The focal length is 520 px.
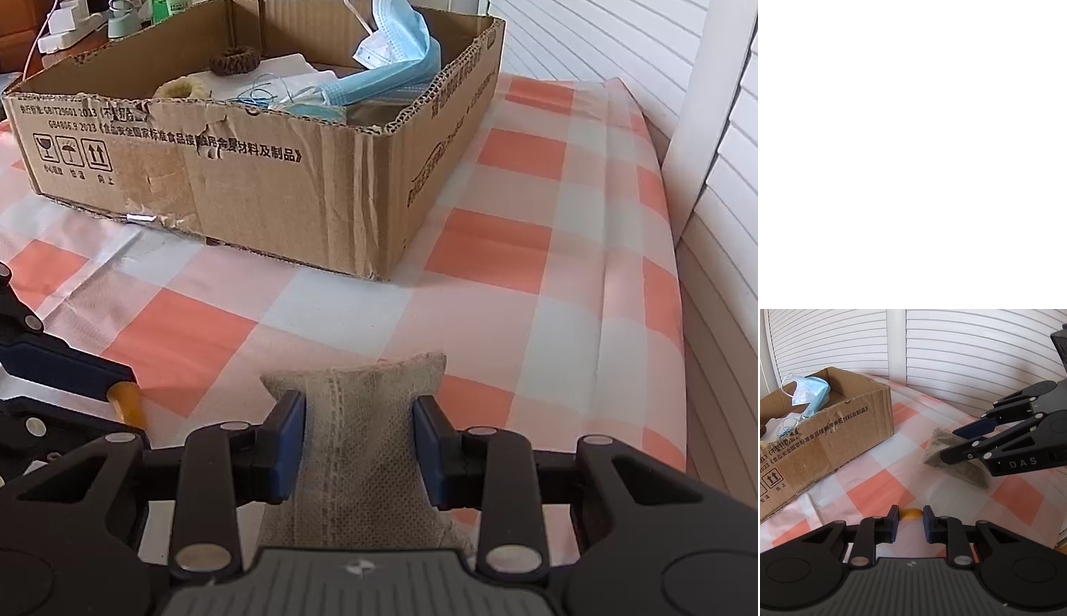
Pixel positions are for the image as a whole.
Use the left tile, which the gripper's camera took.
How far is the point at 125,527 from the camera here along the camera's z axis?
0.068 m

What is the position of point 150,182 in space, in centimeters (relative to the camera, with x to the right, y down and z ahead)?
(-11.5, -6.3, 24.2)

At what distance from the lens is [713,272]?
0.305 m

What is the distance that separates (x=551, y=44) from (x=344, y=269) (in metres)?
0.581

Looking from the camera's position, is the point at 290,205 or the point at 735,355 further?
the point at 735,355

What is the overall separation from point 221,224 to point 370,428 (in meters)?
0.144

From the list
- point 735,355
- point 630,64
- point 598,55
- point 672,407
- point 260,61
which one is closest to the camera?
point 672,407

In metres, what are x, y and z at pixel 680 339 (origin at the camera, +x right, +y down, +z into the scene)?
(0.146, 0.016, 0.224)

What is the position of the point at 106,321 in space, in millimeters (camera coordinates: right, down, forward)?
(-125, 7, 219)

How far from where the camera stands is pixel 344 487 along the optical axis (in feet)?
0.452

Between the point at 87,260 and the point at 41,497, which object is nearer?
the point at 41,497

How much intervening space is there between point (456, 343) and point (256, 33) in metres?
0.361

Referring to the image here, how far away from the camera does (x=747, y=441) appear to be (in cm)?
26.5

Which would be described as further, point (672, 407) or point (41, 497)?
point (672, 407)

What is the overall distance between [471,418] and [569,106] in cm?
31.6

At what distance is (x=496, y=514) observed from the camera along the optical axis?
70mm

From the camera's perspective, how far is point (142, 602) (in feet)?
0.148

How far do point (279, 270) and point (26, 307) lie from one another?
0.119 metres

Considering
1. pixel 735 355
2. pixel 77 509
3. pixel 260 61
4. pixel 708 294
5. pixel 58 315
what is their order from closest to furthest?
pixel 77 509 < pixel 58 315 < pixel 735 355 < pixel 708 294 < pixel 260 61

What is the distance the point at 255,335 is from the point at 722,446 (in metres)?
0.304

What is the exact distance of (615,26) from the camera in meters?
0.453

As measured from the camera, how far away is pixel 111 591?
0.151ft

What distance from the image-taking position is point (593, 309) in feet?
0.749
